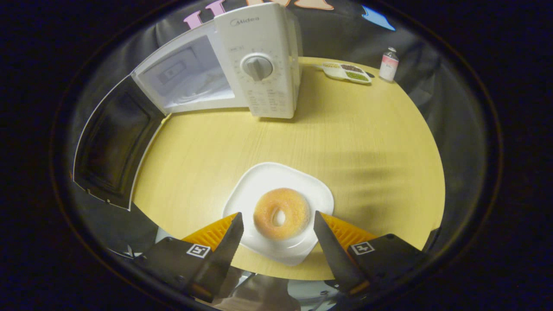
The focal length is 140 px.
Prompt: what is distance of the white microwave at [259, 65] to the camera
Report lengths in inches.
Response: roughly 5.3 inches

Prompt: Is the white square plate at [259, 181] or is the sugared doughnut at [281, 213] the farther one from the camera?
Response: the white square plate

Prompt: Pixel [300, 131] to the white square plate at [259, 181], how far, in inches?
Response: roughly 4.8 inches

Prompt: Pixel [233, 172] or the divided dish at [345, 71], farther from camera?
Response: the divided dish at [345, 71]

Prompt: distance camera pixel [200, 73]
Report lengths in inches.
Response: roughly 14.3 inches

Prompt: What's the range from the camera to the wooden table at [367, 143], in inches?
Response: roughly 8.1 inches

